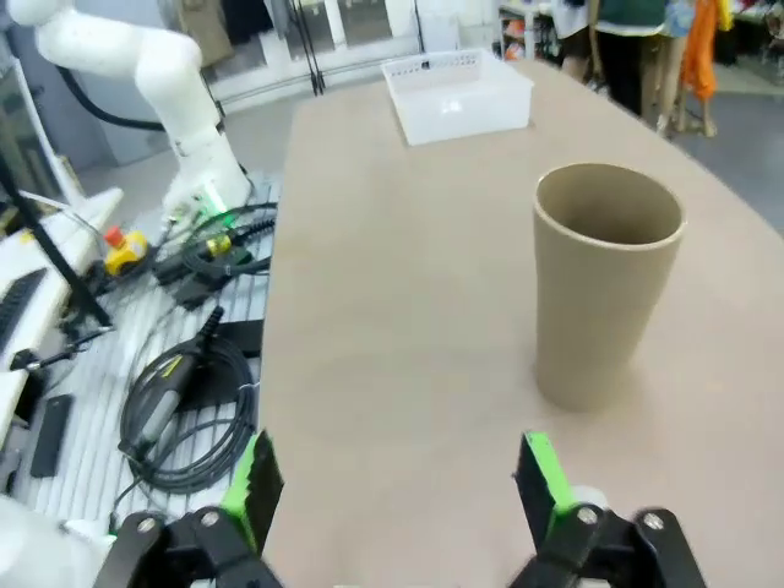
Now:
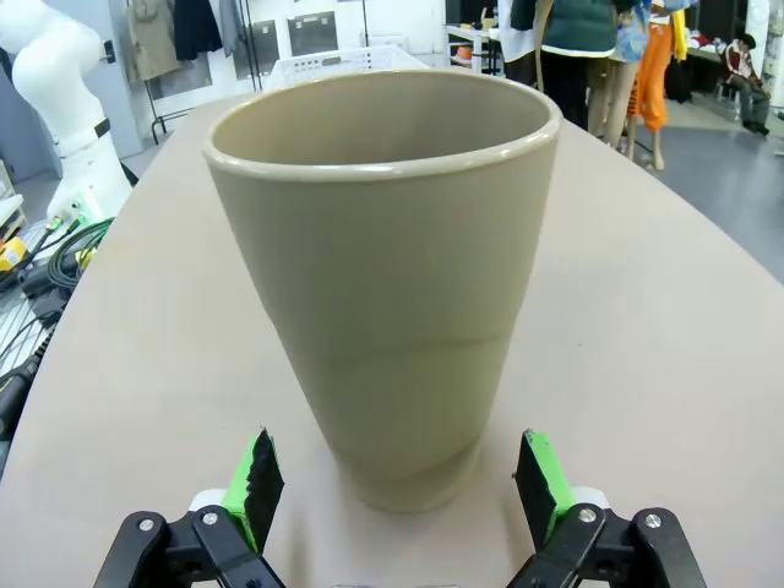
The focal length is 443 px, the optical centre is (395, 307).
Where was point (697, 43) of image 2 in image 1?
[740, 6]
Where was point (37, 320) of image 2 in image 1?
[180, 304]
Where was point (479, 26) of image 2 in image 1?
[529, 0]
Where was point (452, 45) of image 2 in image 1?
[504, 20]
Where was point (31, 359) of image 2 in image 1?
[197, 339]
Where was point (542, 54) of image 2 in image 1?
[596, 34]
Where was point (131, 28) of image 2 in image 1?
[181, 17]
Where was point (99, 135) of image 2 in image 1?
[220, 133]
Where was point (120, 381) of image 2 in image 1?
[355, 346]
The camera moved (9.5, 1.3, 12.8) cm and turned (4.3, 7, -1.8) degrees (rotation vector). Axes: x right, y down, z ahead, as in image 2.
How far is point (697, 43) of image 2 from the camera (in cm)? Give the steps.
Same point in image 1: (740, 6)
Lens distortion: too large to triangulate
Estimated depth: about 334.0 cm
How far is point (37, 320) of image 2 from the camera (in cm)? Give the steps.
Same point in image 1: (180, 304)
Lens distortion: too large to triangulate
Estimated depth: about 51.5 cm
